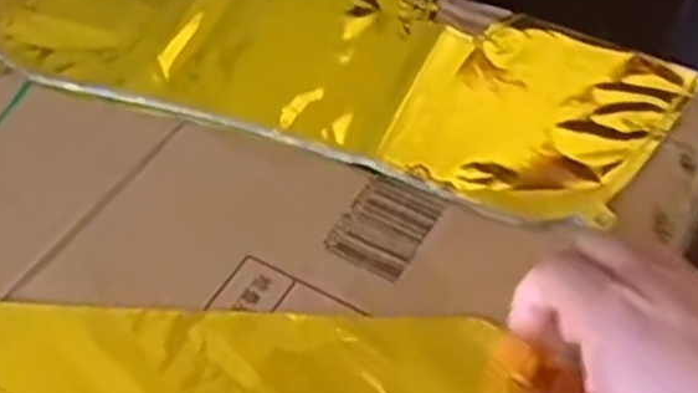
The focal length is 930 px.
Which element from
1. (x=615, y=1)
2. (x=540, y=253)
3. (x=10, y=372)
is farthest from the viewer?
(x=615, y=1)

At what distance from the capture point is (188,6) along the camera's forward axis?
0.550m

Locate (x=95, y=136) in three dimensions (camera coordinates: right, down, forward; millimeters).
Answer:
(-130, -31, 474)

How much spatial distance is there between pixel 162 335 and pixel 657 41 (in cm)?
196.4

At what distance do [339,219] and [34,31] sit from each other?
0.219 meters

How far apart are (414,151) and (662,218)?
0.128 m

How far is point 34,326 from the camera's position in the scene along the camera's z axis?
0.388 metres

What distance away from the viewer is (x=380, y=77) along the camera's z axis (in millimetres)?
512

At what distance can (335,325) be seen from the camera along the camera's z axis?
397 mm

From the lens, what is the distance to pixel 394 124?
48.8 cm

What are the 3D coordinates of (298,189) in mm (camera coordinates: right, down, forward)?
(-25, -3, 458)

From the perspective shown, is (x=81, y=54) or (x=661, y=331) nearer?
(x=661, y=331)

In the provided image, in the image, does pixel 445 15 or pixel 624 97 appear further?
pixel 445 15

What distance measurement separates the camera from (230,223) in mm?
441

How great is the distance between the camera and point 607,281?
13.60 inches

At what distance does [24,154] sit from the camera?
0.465 metres

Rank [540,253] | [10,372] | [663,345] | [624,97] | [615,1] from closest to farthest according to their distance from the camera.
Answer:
1. [663,345]
2. [10,372]
3. [540,253]
4. [624,97]
5. [615,1]

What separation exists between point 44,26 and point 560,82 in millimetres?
295

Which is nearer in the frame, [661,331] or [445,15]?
[661,331]

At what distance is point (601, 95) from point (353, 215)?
16.6 cm

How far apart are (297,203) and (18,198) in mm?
136

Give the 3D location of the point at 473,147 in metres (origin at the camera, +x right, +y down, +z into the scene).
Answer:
(0.065, -0.025, 0.481)

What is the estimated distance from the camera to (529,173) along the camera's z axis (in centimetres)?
46.6
